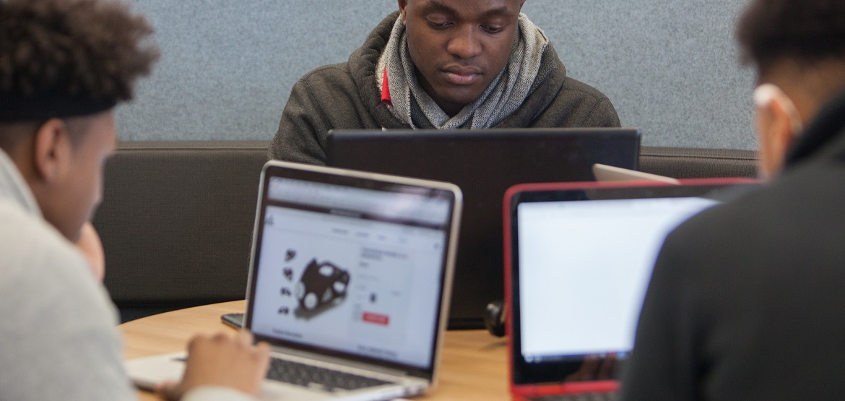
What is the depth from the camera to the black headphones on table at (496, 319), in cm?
201.3
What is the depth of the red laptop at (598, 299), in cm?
181.9
